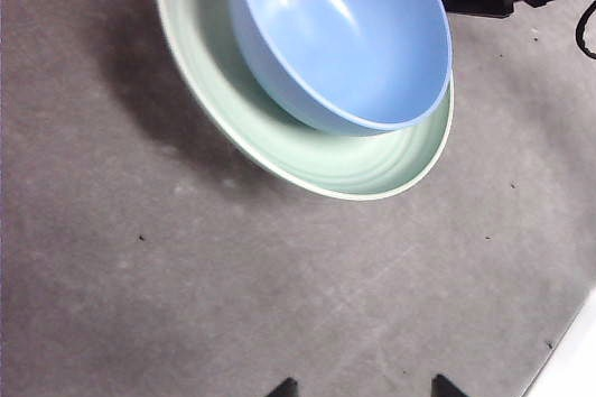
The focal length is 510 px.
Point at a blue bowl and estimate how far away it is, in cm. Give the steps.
Position in the image: (352, 66)
Edge pixels: (250, 67), (450, 67)
Apparent size = 450 - 250 = 200 px
Physical size ≈ 13.5 cm
Distance = focal length × physical size / apparent size = 510 × 13.5 / 200 = 34.4 cm
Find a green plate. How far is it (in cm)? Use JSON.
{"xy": [340, 167], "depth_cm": 36.0}
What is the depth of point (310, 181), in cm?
33.0
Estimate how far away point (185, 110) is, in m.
0.358
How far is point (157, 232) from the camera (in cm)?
31.3
